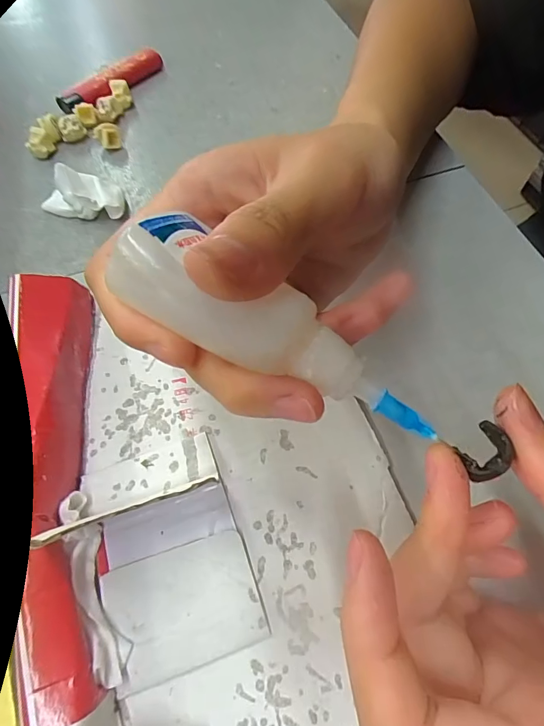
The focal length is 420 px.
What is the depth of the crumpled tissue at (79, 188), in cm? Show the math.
Endpoints: (54, 187), (126, 211)
Real span ~ 4.2 cm
Span in the image = sqrt((126 - 54)**2 + (211 - 187)**2) = 76 px
Distance = focal length * real span / span in the image = 420 * 4.2 / 76 = 23.2 cm
